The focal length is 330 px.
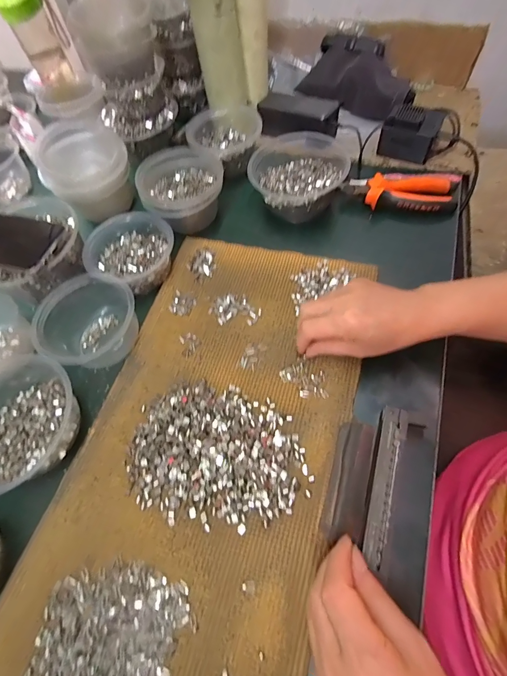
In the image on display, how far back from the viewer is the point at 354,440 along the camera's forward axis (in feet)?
1.04

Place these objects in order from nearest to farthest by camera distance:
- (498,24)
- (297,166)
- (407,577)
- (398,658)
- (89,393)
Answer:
(398,658) → (407,577) → (89,393) → (297,166) → (498,24)

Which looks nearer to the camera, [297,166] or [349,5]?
[297,166]

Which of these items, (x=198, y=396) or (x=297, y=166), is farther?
(x=297, y=166)

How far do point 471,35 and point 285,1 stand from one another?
0.41 m

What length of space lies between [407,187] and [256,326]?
0.31 metres

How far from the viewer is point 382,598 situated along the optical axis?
0.23m

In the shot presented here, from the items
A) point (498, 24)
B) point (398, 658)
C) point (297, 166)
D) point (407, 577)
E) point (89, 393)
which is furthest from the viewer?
point (498, 24)

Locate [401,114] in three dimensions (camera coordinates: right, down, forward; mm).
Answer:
(221, -332, 498)

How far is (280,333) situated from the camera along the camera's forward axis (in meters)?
0.40

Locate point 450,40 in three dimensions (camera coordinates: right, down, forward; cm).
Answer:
(32.1, -48.4, 54.5)

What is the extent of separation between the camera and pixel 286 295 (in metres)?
0.42

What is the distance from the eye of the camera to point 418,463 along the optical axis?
0.31 m

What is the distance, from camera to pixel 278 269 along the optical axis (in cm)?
43.7

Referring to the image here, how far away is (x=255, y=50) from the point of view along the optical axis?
0.54 m

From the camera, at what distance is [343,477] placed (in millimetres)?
299

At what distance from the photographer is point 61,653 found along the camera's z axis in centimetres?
26.6

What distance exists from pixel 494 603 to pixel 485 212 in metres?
0.46

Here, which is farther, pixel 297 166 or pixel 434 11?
pixel 434 11

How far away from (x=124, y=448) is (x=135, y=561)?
4.07 inches

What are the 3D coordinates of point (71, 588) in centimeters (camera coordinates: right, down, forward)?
(-15.9, 21.9, 29.2)

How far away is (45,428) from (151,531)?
15.8 centimetres

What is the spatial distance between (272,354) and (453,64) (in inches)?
24.50
